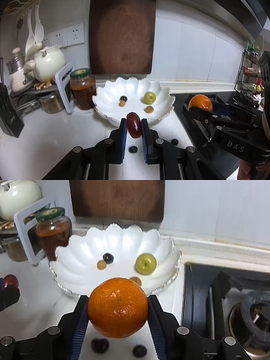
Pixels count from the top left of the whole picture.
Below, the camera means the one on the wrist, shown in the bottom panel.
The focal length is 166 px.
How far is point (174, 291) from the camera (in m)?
0.335
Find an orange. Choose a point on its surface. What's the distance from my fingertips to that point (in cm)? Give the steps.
Where the fingertips would meet: at (119, 300), depth ≈ 12.9 cm
Orange: at (117, 307), depth ≈ 10.0 cm
Forward = object depth - fingertip depth = 10.0 - 12.9 = -2.9 cm
Right of the fingertips ≈ -0.1 cm
Down from the fingertips ≈ -0.3 cm
Distance = √(forward² + right² + down²) = √((-2.9)² + (-0.1)² + (-0.3)²) = 2.9 cm
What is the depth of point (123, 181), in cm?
38.5
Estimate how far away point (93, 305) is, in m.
0.107
